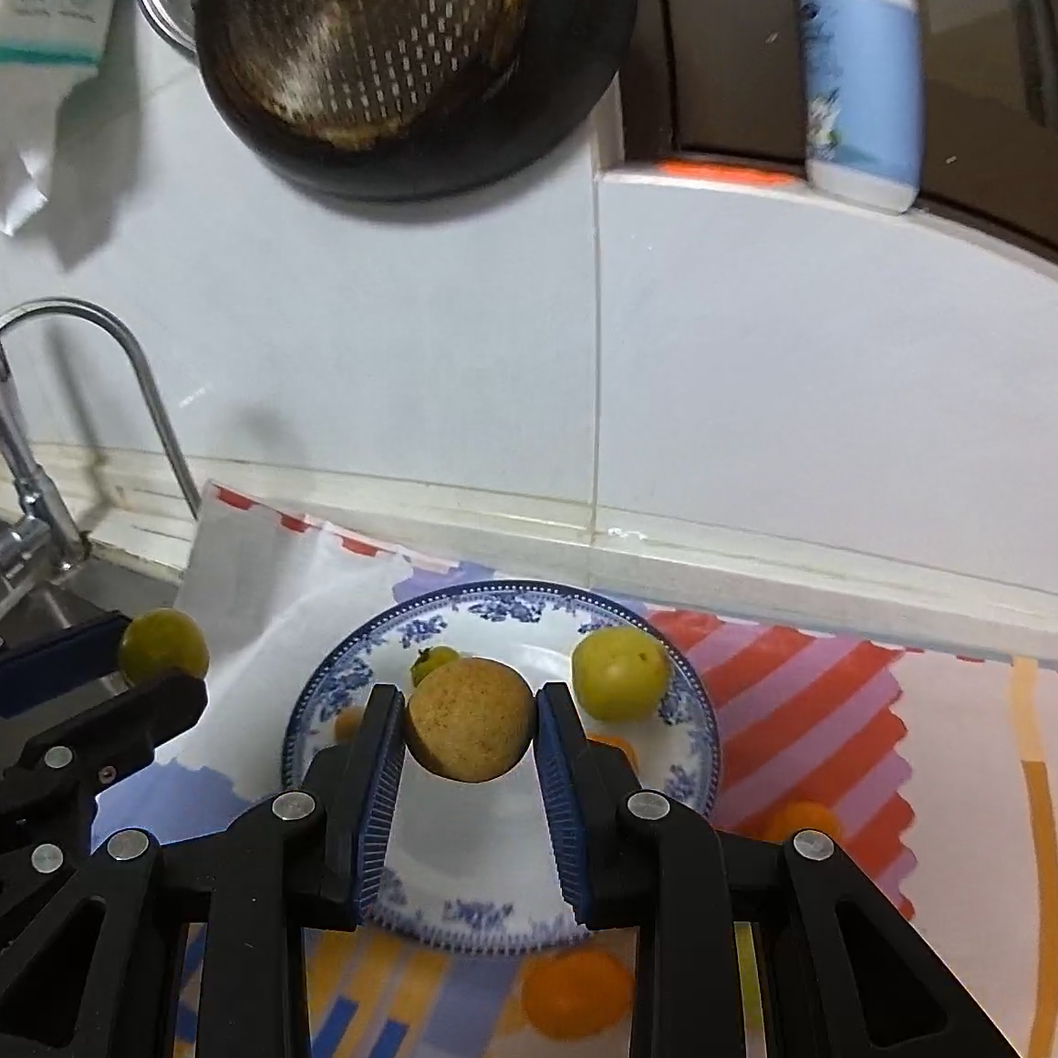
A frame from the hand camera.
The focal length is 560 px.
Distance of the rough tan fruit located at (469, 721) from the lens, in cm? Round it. Somewhere near 10 centimetres.
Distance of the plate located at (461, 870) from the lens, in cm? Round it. Somewhere near 22 centimetres.
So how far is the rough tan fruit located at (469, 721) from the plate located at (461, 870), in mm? It's about 159 millimetres.
